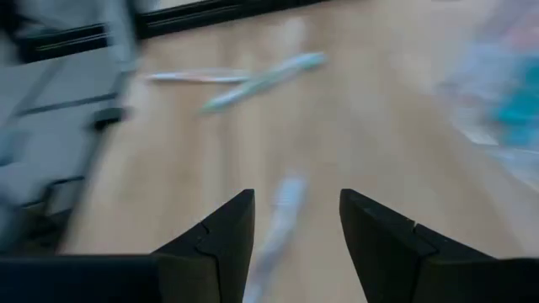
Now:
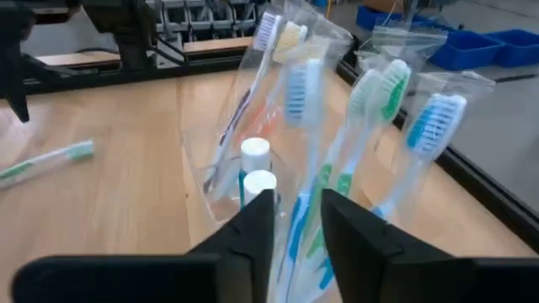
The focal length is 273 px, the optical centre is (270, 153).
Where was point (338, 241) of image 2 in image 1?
on the gripper
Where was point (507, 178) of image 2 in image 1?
out of view
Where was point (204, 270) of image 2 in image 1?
on the gripper
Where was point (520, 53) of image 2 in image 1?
out of view
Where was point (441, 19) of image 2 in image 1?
out of view
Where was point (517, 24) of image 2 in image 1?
out of view
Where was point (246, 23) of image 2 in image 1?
out of view
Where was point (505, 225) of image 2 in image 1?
out of view
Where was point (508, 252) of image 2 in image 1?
out of view
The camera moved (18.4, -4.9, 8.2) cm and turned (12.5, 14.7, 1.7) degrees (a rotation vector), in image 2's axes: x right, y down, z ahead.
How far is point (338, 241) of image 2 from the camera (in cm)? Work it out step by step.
Match in image 1: it moves with the camera, so can't triangulate
Estimated depth ≈ 8.5 cm
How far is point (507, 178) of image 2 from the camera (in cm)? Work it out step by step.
Match in image 1: out of view, so can't triangulate
Estimated depth ≈ 150.1 cm
